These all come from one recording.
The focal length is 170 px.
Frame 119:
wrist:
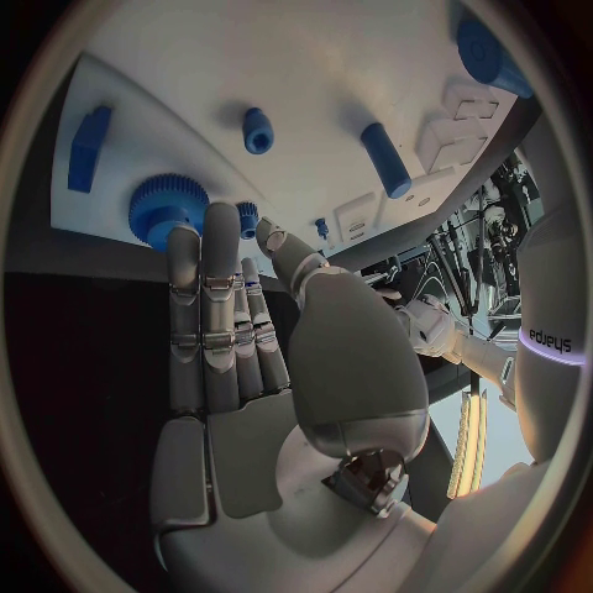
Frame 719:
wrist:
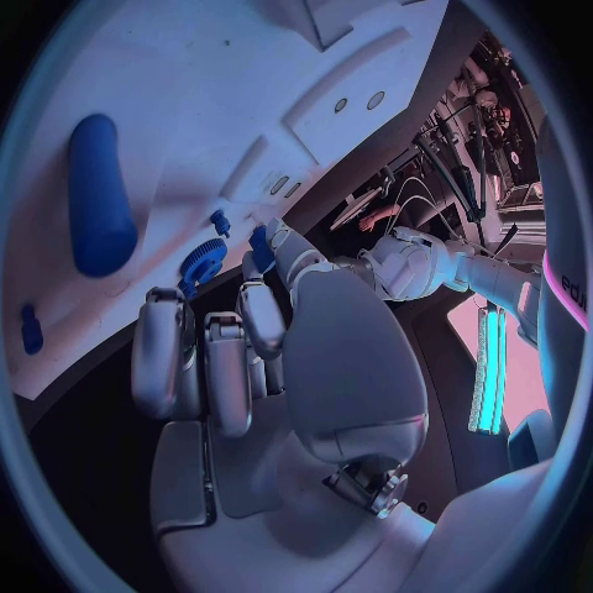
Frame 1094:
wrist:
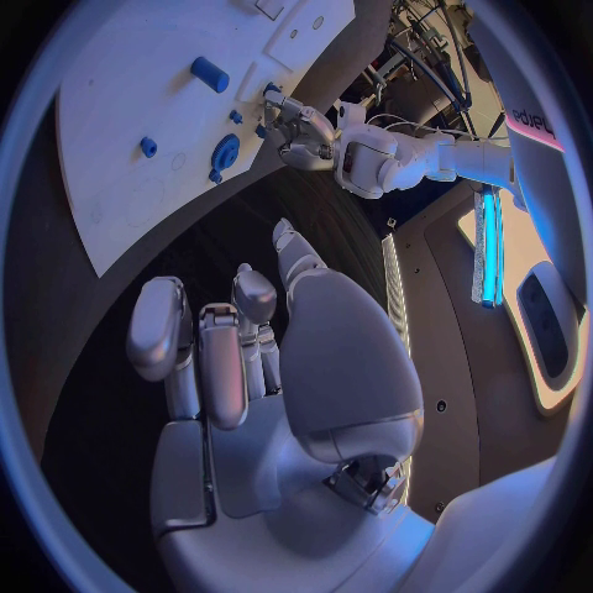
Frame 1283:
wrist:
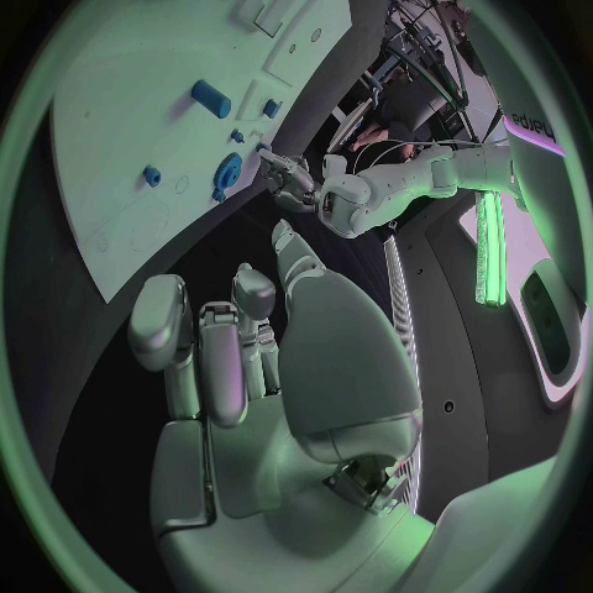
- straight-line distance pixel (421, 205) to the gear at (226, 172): 3327 millimetres
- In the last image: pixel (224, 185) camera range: 259 millimetres
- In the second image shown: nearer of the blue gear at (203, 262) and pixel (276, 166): pixel (276, 166)
